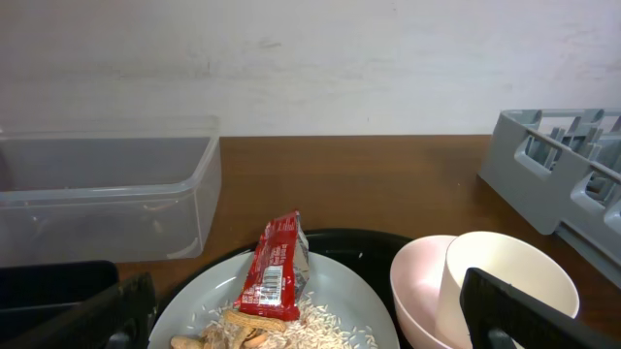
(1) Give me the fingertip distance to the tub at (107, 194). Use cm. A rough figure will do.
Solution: Estimated at 25cm.
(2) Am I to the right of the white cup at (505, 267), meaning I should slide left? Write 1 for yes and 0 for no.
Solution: 0
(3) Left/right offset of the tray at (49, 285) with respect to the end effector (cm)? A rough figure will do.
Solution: 23cm to the left or so.
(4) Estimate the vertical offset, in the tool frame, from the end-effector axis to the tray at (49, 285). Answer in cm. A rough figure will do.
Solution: It's 14cm down in the gripper's frame.
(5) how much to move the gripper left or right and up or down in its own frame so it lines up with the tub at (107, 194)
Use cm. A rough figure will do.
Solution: It's 18cm to the left and 6cm down.
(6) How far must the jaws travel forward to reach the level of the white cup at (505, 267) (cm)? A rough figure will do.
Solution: 13cm or so.
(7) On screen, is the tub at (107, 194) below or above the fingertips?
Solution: In the picture, the tub at (107, 194) is above the fingertips.
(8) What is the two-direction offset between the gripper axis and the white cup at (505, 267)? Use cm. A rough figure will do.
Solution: It's 16cm to the right and 11cm down.
